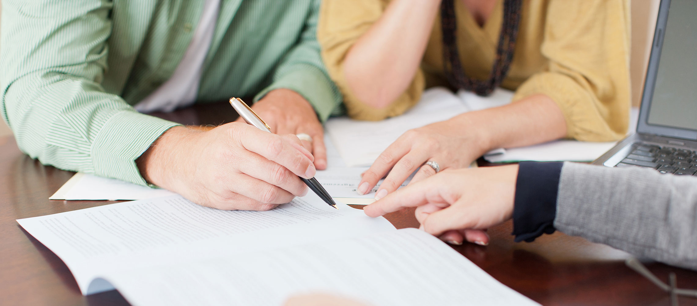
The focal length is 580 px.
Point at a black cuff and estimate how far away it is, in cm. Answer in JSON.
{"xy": [535, 199], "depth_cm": 41.0}
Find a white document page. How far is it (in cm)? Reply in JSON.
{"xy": [185, 232], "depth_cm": 44.0}
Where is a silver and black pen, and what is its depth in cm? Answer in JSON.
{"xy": [265, 127], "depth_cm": 51.4}
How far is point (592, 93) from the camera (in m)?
0.709
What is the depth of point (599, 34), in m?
0.711
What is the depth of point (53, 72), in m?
0.624
